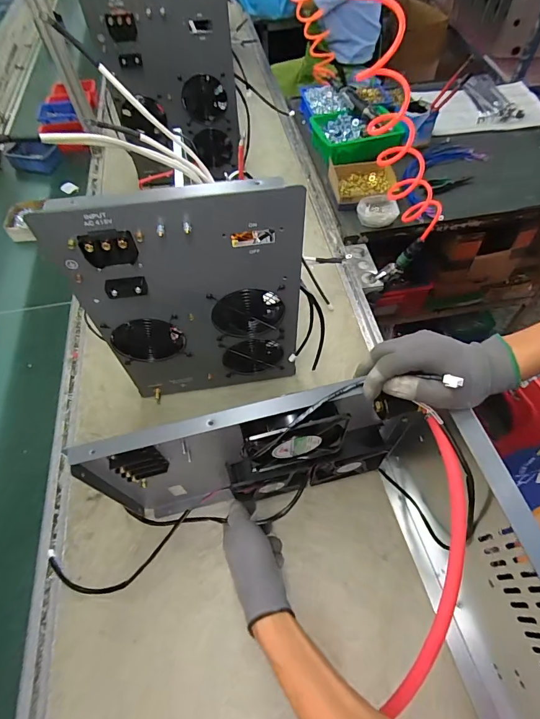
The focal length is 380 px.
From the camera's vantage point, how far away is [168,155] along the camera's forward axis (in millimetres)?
604

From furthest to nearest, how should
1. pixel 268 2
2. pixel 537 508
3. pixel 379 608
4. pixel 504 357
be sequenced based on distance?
pixel 268 2 > pixel 379 608 > pixel 537 508 > pixel 504 357

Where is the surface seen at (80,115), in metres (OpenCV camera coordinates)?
(-0.583, -0.751, 1.167)

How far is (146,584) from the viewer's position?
0.586m

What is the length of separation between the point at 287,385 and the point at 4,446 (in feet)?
1.830

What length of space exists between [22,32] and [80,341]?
78.7 centimetres

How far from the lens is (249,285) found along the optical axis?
53.7cm

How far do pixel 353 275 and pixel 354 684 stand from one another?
775 millimetres

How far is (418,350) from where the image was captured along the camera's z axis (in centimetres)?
40.0

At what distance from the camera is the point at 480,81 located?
1.373 meters

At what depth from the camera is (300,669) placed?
351 mm

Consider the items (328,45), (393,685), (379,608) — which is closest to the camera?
(393,685)

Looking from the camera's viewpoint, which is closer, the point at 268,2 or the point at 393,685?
the point at 393,685

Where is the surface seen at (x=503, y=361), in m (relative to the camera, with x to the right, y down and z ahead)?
(0.242, 0.002, 0.392)

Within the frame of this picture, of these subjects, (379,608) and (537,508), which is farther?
(379,608)

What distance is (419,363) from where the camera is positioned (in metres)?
0.388

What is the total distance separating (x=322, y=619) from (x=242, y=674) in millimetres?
133

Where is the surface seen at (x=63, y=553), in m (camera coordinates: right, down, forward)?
(-0.334, 0.314, 0.616)

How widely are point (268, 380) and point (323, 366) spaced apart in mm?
117

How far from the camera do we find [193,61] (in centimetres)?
89.6

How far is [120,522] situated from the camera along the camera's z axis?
64.6 cm

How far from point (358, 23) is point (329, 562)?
5.708 ft

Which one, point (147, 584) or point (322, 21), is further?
point (322, 21)
